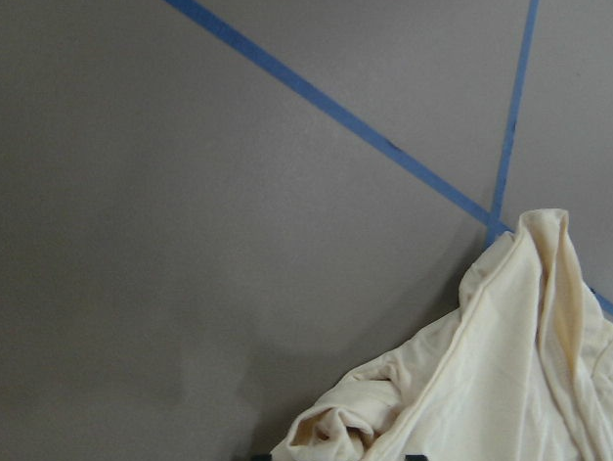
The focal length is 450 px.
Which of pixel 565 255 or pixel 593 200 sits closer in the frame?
pixel 565 255

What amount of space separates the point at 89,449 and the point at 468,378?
7.46 inches

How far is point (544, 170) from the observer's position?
0.332m

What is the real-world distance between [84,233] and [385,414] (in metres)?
0.153

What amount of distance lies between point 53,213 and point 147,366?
7.0cm

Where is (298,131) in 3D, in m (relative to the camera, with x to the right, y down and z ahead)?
(-0.004, -0.050, 0.232)

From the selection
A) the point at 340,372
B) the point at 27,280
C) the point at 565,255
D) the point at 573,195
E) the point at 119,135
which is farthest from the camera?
the point at 573,195

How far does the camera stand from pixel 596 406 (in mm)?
293

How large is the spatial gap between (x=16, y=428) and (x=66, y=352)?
29 mm

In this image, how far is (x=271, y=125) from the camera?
0.224m

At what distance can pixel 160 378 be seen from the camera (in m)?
0.185

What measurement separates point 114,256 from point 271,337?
0.256ft

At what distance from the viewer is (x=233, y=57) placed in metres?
0.219

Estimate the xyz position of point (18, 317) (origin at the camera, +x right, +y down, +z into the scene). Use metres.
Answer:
(-0.104, 0.031, 0.163)

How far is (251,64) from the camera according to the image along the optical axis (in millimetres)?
223

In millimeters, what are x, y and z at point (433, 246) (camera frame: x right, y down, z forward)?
(76, 9, 272)

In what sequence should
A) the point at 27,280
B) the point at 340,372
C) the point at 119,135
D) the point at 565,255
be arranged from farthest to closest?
the point at 565,255 > the point at 340,372 > the point at 119,135 > the point at 27,280

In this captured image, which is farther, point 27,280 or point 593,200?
point 593,200

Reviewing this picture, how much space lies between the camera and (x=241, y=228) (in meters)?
0.211

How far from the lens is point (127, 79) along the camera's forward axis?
19.3cm

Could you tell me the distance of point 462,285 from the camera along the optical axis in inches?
10.50

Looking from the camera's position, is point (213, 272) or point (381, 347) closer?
point (213, 272)

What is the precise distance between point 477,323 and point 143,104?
8.07 inches
